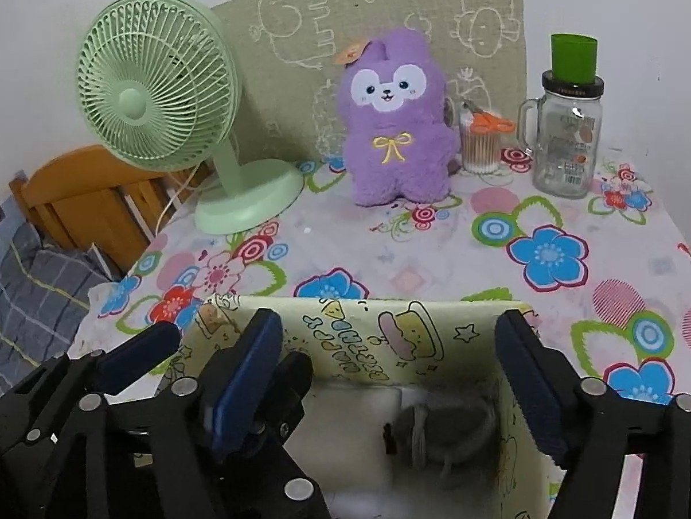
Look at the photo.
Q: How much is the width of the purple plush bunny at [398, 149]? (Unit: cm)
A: Around 11.8 cm across.
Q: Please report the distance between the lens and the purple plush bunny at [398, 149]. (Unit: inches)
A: Roughly 15.4 in from the viewpoint.
